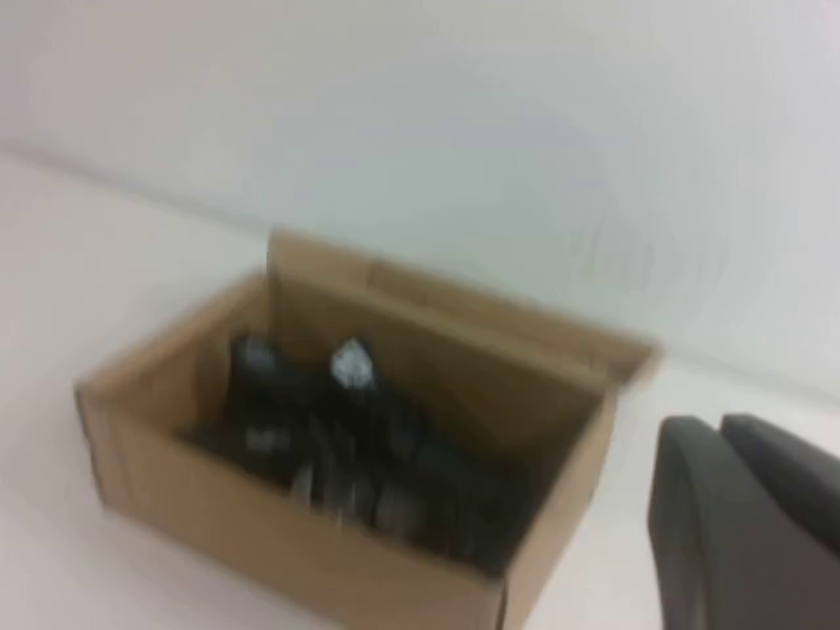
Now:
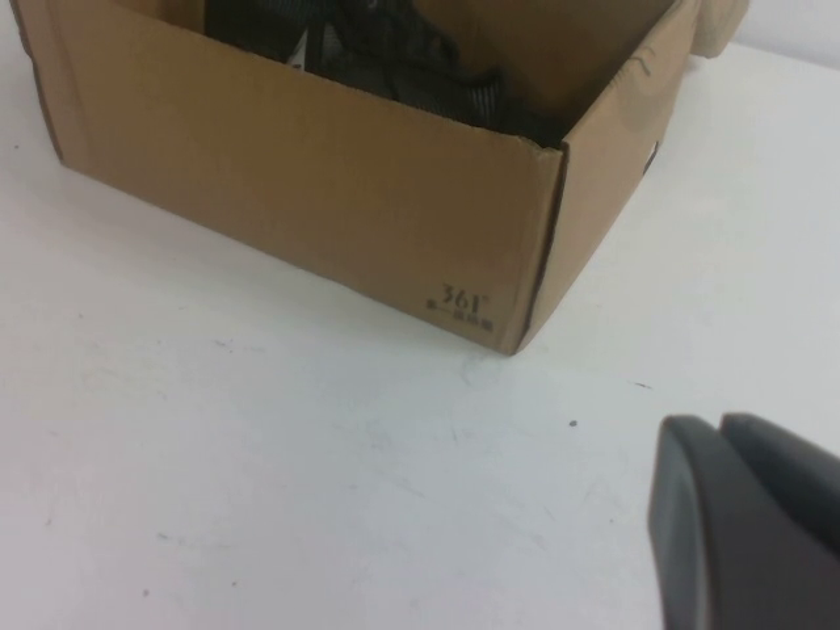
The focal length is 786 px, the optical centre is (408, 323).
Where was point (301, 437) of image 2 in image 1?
out of view
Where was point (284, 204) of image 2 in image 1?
[286, 577]
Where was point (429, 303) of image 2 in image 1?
out of view
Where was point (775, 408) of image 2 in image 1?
out of view
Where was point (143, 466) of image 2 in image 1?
out of view
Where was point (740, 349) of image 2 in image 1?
out of view
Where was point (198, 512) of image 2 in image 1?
out of view
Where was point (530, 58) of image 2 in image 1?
[490, 416]
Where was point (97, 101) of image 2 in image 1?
[141, 485]
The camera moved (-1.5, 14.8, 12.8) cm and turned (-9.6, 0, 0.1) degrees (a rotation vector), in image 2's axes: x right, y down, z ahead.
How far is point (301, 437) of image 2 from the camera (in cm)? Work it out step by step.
In image 1: out of view, so can't triangulate
Depth by eye ≈ 36.1 cm
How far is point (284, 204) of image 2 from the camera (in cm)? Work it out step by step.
In image 1: (286, 577)
Lens distortion: small
Without the rotation = (286, 577) rotated by (9.6, 0, -0.1) degrees = (291, 438)
Parallax in y = 438 - 204 = 234 px
Pixels from centre = 438 - 323 = 115 px
Depth = (focal length × move down - pixels from centre × move ahead) / parallax = (786 × 14.8 - 115 × 12.8) / 234 = (11632.8 - 1472) / 234 = 10160.8 / 234 = 43.4 cm
